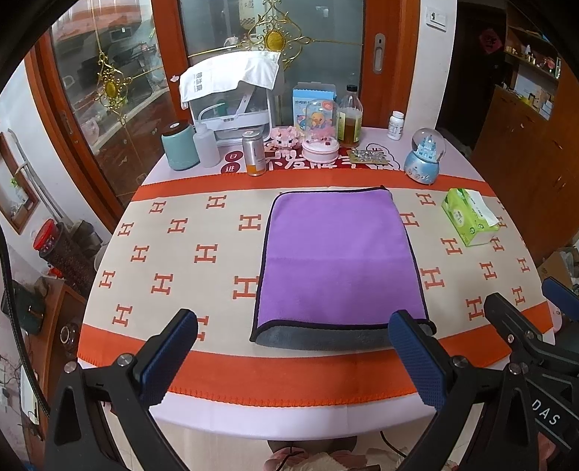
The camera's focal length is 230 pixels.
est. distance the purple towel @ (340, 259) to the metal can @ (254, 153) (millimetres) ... 327
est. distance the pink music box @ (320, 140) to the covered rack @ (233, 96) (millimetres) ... 291
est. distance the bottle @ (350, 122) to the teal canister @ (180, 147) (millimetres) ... 494
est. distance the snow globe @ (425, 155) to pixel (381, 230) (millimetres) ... 276
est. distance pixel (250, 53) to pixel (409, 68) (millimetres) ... 543
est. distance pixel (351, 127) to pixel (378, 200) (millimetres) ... 264
